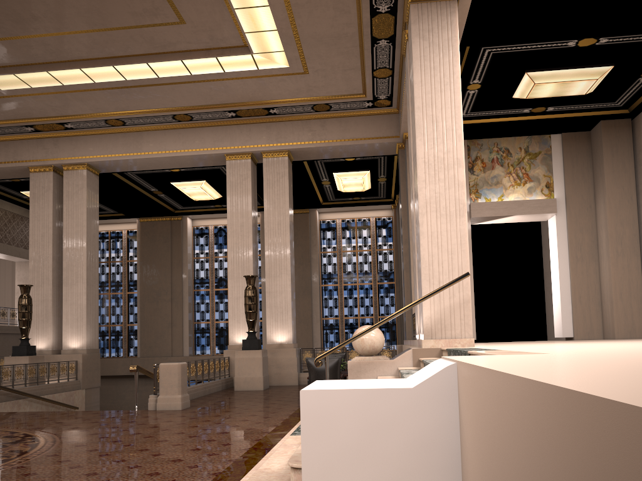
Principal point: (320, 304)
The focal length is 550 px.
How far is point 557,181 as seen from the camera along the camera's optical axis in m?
14.3

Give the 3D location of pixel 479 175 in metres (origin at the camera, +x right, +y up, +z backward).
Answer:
(4.19, 3.38, -14.55)

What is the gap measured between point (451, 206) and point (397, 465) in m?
5.64

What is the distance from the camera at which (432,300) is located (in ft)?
26.4

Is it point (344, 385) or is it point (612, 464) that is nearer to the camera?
point (612, 464)

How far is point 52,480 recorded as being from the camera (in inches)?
182

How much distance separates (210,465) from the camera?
504 centimetres

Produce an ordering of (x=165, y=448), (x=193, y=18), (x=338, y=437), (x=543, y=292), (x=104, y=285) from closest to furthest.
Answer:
(x=338, y=437) < (x=165, y=448) < (x=193, y=18) < (x=543, y=292) < (x=104, y=285)

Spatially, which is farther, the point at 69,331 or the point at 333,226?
the point at 333,226

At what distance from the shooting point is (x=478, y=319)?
21.5 meters

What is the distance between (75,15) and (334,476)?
10854mm

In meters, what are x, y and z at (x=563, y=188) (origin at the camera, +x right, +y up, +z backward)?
(6.27, 2.99, -14.28)

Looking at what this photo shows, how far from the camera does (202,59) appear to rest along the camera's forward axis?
39.4 feet

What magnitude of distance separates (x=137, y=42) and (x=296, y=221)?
429 inches

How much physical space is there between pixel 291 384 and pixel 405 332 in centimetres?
330

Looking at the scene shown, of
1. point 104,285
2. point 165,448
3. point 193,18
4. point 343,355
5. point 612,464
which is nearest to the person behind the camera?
point 612,464

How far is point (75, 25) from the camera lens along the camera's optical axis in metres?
10.8

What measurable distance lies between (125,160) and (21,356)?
5.94m

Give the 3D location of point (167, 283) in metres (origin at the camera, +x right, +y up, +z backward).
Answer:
(-6.18, 0.82, -22.19)

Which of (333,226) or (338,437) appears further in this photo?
(333,226)

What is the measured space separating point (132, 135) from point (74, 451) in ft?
38.3

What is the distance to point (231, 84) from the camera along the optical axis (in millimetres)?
13193

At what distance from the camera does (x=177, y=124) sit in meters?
15.2
